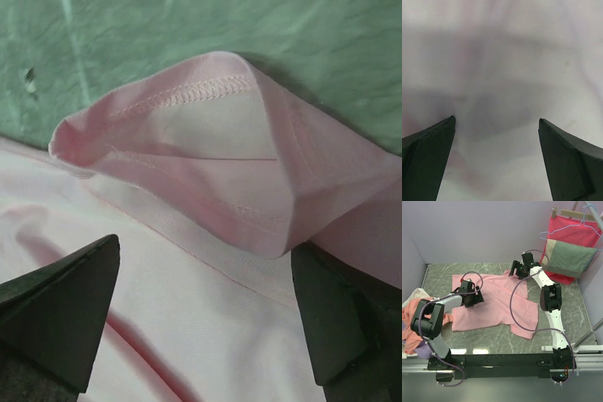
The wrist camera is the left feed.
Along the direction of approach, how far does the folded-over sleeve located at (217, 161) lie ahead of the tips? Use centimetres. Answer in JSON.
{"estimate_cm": 3.2}
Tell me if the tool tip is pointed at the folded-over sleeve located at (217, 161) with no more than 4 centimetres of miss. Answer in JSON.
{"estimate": true}
